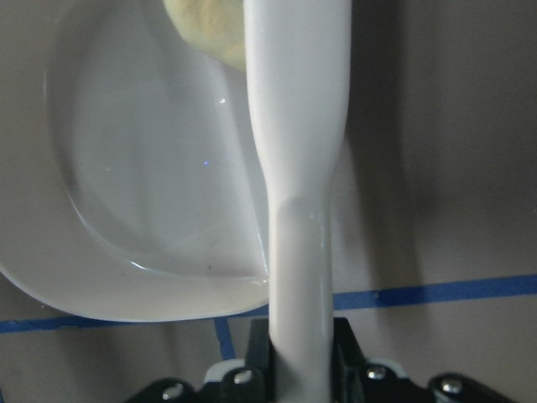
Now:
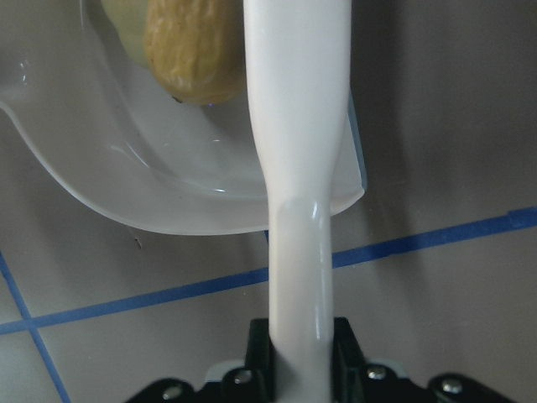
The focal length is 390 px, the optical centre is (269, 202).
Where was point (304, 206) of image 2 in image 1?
moved
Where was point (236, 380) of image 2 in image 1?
on the gripper
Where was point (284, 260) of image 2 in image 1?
moved
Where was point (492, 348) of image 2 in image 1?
out of view
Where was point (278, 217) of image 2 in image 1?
moved
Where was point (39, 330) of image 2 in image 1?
out of view
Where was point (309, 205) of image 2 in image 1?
moved
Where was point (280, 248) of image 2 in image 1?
moved
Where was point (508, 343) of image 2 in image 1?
out of view
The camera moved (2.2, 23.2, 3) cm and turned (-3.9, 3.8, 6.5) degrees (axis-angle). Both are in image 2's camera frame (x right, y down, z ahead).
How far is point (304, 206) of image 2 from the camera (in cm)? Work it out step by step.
Same point in image 1: it moved, so can't triangulate
Depth ≈ 14.5 cm
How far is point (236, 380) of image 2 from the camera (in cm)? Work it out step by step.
Same point in image 1: it moves with the camera, so can't triangulate
Depth ≈ 11.1 cm
